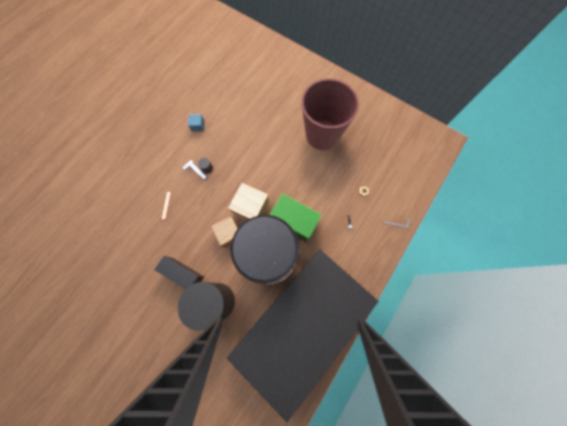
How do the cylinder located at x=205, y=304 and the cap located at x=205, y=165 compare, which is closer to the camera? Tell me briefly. Should be the cylinder.
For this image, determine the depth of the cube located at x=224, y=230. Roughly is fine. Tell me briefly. Close to 387 mm.
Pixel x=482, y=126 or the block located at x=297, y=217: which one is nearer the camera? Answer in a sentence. That would be the block located at x=297, y=217.
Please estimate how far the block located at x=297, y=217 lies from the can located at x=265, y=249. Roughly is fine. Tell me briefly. Somewhere around 90 mm.
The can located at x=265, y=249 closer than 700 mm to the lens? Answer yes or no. Yes.
